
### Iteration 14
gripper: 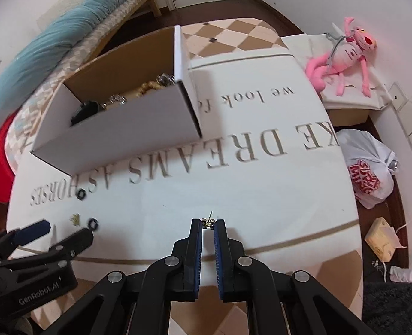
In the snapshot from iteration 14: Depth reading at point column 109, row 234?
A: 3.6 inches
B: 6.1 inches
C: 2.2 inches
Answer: B
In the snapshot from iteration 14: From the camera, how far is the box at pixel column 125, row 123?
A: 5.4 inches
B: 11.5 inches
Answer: A

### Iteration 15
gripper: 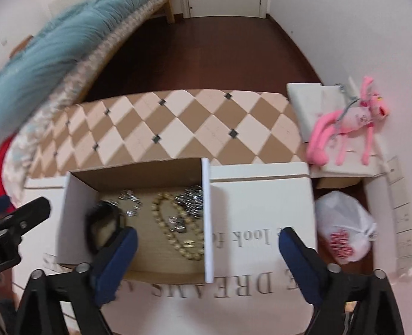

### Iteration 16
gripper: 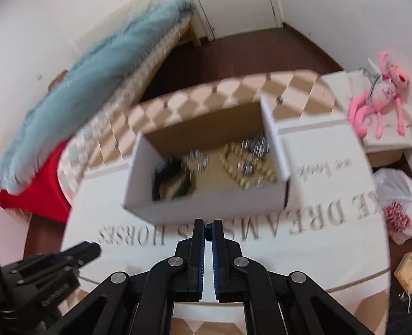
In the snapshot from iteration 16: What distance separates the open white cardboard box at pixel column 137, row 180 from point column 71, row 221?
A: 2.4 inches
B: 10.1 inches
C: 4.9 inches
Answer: B
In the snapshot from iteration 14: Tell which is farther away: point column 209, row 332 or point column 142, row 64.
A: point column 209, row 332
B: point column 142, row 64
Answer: B
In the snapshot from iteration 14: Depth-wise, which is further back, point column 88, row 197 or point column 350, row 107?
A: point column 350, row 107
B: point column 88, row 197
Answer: A
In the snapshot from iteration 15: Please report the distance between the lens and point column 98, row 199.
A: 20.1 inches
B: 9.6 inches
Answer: B
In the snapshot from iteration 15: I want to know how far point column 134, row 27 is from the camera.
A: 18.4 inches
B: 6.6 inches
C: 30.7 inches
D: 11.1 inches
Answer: C
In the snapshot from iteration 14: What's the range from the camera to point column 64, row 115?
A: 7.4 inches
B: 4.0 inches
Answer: A
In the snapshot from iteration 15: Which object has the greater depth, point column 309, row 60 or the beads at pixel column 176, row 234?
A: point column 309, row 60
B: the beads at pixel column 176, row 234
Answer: A
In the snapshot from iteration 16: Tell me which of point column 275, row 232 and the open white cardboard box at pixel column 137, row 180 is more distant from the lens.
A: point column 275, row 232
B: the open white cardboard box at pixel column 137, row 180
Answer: B
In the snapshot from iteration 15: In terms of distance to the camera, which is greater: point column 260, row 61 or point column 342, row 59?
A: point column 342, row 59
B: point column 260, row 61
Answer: B
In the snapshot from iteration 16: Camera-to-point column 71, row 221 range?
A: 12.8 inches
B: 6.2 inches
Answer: A
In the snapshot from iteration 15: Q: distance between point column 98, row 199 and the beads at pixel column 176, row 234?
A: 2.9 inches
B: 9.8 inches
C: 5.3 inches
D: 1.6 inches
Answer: C
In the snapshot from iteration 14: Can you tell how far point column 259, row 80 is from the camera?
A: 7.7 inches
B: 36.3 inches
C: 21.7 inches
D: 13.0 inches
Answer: A
